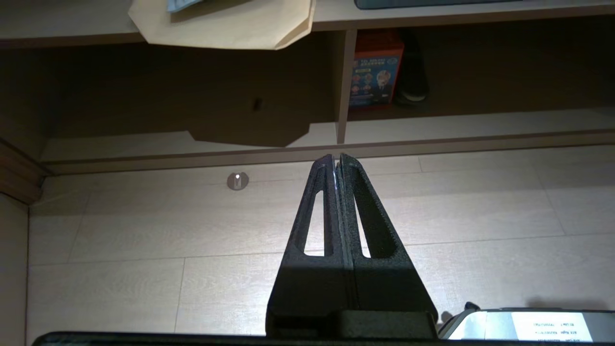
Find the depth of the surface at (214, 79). 91.4 cm
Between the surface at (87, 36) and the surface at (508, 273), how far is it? 94.8 cm
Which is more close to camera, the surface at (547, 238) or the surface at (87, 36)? the surface at (87, 36)
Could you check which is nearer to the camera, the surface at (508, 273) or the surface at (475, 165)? the surface at (508, 273)
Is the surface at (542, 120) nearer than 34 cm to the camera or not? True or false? false
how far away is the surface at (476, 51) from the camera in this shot 92.7 cm
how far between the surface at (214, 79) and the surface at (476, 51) 77.8 cm
